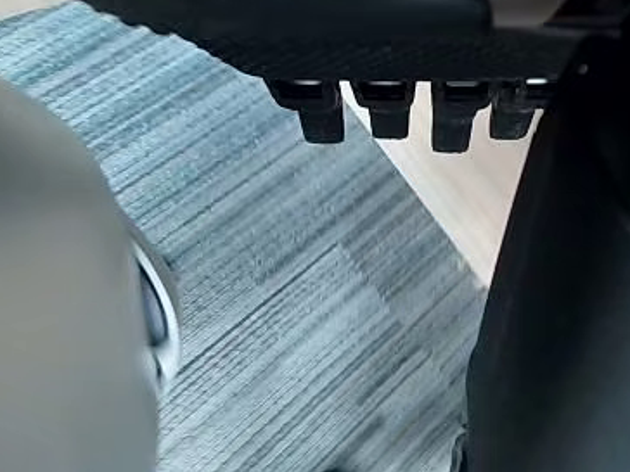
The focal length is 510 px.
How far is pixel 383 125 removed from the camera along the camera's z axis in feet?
0.464

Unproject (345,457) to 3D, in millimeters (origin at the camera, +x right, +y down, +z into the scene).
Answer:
(37, 261, 619)

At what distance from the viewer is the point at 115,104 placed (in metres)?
0.598

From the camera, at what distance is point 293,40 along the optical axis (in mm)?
66

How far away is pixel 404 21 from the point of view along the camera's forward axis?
55 mm

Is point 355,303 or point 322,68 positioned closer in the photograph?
point 322,68

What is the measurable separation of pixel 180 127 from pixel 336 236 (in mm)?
212

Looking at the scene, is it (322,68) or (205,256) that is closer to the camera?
(322,68)

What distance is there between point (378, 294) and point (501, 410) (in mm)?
583

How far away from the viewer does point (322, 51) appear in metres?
0.069

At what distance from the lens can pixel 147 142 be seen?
602mm

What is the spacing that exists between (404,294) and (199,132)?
307 millimetres

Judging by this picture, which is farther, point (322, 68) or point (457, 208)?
point (457, 208)

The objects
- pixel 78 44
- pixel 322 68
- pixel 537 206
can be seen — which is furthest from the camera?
pixel 78 44

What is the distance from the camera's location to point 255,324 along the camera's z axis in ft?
2.005

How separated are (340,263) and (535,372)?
578 mm

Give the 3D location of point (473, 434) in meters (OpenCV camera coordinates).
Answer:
(0.022, 0.028, 0.070)

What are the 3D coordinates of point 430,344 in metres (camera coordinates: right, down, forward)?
(0.147, 0.139, 0.648)

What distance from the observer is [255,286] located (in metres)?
0.614

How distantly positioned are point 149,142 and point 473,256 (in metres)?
0.403

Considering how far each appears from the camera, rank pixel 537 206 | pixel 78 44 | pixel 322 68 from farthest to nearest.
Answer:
pixel 78 44
pixel 322 68
pixel 537 206

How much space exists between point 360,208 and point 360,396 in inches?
9.04

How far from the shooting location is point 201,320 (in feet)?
1.968
